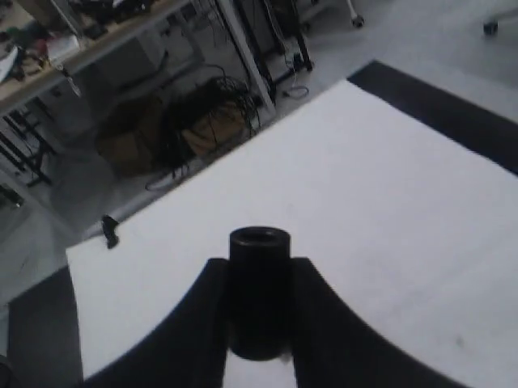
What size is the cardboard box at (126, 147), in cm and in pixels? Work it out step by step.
True span: about 44.4 cm
Edge pixels: (125, 175), (130, 101)
Span in pixels = sqrt((130 - 125)^2 + (175 - 101)^2) = 74 px
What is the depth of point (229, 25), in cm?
181.5
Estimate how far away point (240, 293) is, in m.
0.107
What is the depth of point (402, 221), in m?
0.512
